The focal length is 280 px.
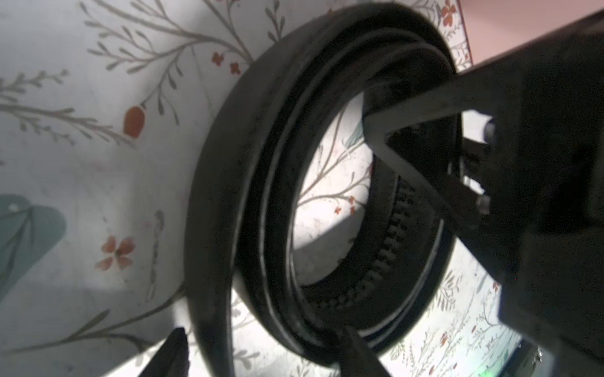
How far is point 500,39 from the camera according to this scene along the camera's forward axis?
0.18 m

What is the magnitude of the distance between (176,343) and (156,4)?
93 millimetres

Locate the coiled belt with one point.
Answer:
[221, 191]

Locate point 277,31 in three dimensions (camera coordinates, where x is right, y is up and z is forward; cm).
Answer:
(-1.0, 5.4, 10.2)

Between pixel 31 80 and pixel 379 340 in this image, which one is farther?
pixel 379 340

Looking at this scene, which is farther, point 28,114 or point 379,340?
point 379,340

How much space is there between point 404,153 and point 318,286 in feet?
0.22

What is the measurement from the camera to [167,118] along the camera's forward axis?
0.269 ft

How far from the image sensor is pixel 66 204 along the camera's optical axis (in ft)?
0.23

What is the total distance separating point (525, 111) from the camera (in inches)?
2.93

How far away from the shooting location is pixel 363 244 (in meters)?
0.15

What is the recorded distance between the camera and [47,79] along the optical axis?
0.06m

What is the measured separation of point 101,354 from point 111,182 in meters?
0.05

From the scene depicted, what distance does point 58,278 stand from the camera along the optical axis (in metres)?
0.07

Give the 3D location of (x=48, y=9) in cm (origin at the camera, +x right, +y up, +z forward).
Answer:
(-6.2, 4.1, 5.9)

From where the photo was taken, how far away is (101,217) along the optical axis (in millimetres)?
75

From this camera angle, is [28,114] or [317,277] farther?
[317,277]

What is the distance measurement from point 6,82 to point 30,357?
7.0 cm
